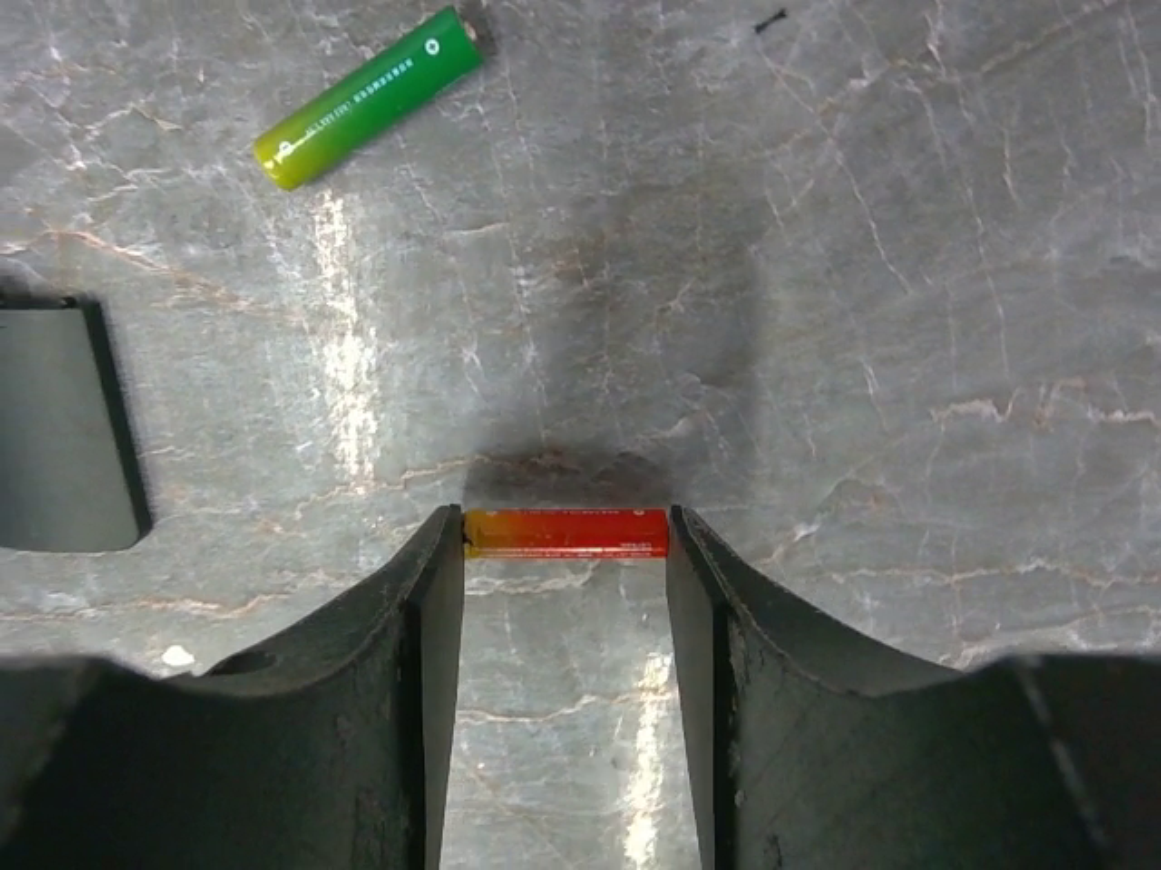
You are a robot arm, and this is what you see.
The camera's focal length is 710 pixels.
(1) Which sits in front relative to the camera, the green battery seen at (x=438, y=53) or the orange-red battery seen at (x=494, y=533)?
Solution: the green battery
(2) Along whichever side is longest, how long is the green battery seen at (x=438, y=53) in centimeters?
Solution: 4.3 centimeters
